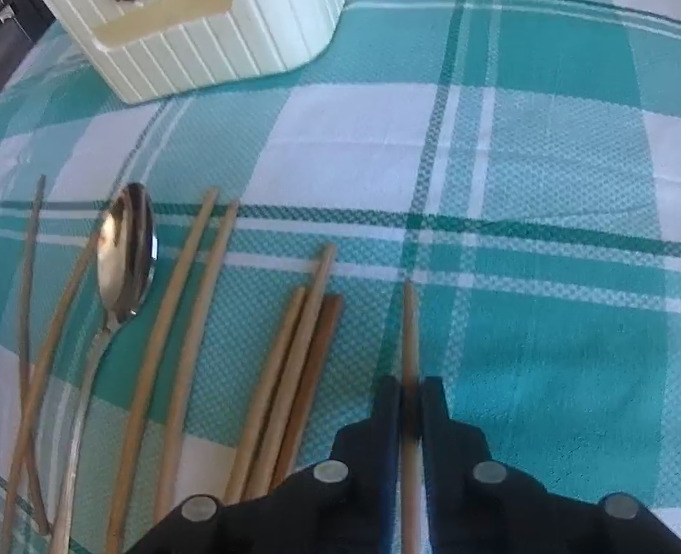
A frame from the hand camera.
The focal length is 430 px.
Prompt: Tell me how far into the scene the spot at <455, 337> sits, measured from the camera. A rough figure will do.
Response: ~14cm

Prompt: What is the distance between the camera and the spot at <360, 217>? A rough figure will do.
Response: ~17cm

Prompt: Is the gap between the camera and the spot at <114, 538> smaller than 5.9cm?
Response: No

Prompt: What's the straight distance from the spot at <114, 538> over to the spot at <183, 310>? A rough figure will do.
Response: ~11cm

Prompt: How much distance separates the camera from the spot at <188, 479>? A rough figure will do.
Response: ~14cm

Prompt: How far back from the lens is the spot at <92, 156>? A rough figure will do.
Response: ~24cm

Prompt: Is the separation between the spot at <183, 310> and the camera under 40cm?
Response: Yes

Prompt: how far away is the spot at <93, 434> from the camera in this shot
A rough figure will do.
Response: ~16cm

